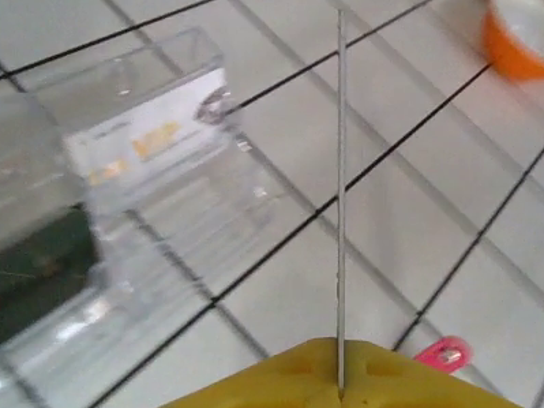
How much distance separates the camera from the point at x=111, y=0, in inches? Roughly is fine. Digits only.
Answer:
17
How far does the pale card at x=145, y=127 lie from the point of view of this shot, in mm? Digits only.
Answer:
265
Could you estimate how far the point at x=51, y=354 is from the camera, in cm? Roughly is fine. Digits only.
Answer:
29
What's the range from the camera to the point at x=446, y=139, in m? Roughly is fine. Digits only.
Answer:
0.47
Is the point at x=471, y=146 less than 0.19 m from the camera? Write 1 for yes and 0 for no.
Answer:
0
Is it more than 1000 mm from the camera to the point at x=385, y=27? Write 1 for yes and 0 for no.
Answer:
0
